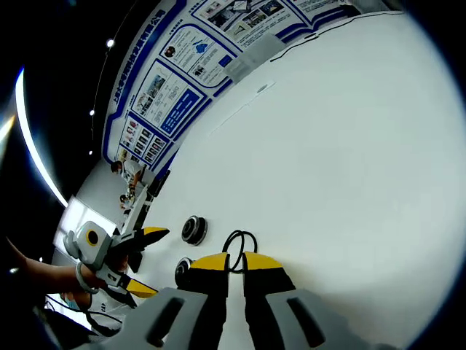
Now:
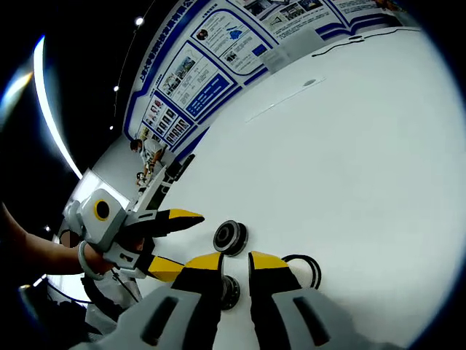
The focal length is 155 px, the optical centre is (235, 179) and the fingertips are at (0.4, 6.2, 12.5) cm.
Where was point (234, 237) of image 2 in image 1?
[195, 227]
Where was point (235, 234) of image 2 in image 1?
[195, 226]
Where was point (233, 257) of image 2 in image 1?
[197, 245]
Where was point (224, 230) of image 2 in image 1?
[188, 224]
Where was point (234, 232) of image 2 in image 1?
[194, 224]
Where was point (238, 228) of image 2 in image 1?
[197, 221]
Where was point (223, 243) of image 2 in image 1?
[187, 234]
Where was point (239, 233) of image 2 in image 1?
[198, 224]
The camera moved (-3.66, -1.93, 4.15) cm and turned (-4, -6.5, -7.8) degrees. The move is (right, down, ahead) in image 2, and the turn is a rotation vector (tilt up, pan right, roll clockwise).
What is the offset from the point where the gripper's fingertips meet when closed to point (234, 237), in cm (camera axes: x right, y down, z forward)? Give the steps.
Match in image 1: (195, 227)
Lens distortion: small
Without the rotation = (195, 227) rotated by (4, 6.5, 7.8) degrees = (209, 210)
Parallax in y = 210 - 237 = -27 px
Pixels from centre = 210 - 179 = 31 px
Depth = (focal length · move down - pixels from centre · move ahead) / parallax = (155 · (-1.93) - 31 · 4.15) / (-27) = (-299.15 - 128.65) / (-27) = -427.8 / (-27) = 15.8 cm
Right of the camera ≈ -0.1 cm
Down from the camera ≈ 6.2 cm
From the fingertips = (right, down, depth) - fingertips = (-0.1, 6.2, 15.8) - (0.4, 6.2, 12.5) = (-0.5, 0.0, 3.3) cm
Is that point where the fingertips would close? no
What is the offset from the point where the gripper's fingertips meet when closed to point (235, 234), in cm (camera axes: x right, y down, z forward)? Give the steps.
Match in image 1: (195, 226)
Lens distortion: too large to triangulate
Depth ≈ 16.1 cm
Right of the camera ≈ -0.1 cm
Down from the camera ≈ 6.0 cm
From the fingertips = (right, down, depth) - fingertips = (-0.1, 6.0, 16.1) - (0.4, 6.2, 12.5) = (-0.5, -0.2, 3.6) cm
Is that point where the fingertips would close? no
